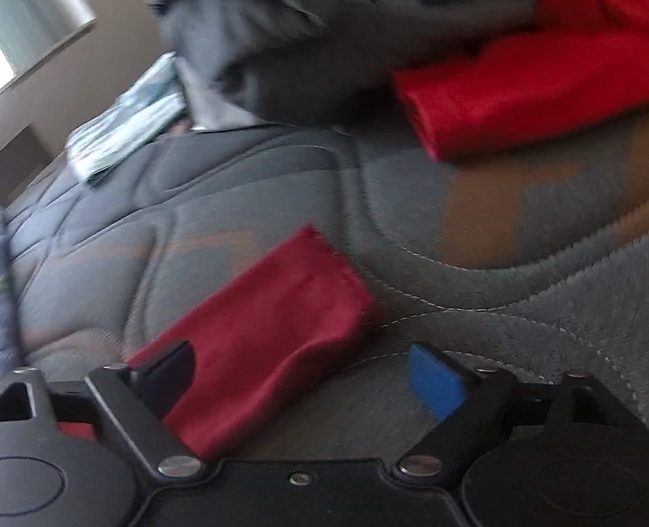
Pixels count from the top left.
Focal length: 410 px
Determine whether the grey cover at pixel (545, 228) is positioned at a distance of less than 8.4 cm from the camera. -> no
Depth to the spot at pixel (209, 144), please. -> 45.3 cm
Which sits closer to the camera, the spot at pixel (30, 36) or the spot at pixel (181, 218), in this frame? -> the spot at pixel (181, 218)
Based on this photo, what's the distance between the spot at pixel (85, 133) and the grey cover at pixel (545, 228)? -> 100.2 cm
What's the camera depth reading for the spot at pixel (85, 133)? -> 84.5 cm
What distance is the spot at pixel (41, 78) from the camera at? -> 122.7 cm
